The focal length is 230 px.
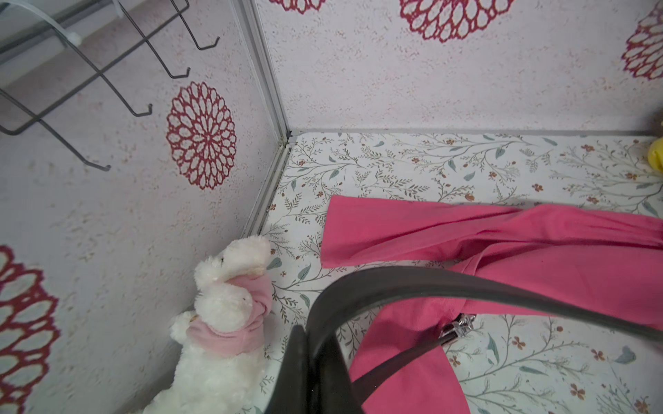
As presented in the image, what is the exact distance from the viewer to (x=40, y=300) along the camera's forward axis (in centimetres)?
21.5

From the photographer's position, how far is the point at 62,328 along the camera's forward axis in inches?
9.13

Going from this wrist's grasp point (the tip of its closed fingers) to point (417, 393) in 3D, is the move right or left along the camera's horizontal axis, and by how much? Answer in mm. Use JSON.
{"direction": "right", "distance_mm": 124}

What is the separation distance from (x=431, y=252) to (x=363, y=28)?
16.23 inches

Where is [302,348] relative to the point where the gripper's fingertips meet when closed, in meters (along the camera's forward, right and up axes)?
(-0.018, -0.005, 0.006)

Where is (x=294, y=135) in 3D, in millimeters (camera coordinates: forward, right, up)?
(667, -62, 187)

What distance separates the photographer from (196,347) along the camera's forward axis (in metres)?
0.27

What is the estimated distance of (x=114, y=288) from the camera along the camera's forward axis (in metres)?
0.28

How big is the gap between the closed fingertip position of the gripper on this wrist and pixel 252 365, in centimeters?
24.3

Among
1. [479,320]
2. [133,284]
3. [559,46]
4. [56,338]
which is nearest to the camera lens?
[56,338]

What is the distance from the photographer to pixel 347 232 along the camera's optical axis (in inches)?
16.73

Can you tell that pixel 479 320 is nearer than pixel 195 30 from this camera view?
Yes

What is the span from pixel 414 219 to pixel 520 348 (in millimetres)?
207

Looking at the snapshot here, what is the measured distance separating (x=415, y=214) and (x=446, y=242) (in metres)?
0.08

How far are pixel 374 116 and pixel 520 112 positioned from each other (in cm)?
30.7

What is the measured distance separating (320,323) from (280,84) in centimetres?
60.7

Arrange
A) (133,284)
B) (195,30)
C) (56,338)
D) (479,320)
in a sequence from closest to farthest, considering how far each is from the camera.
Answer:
(56,338) → (133,284) → (479,320) → (195,30)

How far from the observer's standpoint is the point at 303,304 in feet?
1.25

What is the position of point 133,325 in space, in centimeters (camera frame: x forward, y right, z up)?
(30.2, -23.6, -14.8)

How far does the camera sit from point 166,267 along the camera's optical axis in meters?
0.34

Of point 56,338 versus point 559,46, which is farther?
point 559,46

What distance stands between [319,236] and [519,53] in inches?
19.08

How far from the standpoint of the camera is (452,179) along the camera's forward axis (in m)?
0.46

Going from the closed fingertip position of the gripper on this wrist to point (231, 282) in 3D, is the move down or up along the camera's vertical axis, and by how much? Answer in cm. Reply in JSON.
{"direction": "down", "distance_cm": 4.4}

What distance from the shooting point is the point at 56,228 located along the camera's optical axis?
222mm

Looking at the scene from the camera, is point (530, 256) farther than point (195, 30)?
No

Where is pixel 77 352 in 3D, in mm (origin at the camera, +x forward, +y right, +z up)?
(246, -253, -148)
